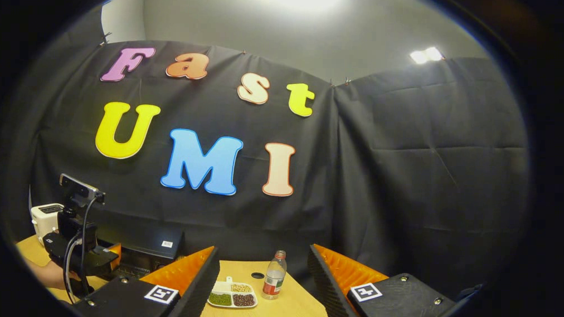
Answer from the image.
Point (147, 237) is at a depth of fourteen inches.
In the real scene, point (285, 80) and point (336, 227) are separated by forty-one inches, point to point.
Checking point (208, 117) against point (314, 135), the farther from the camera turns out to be point (314, 135).
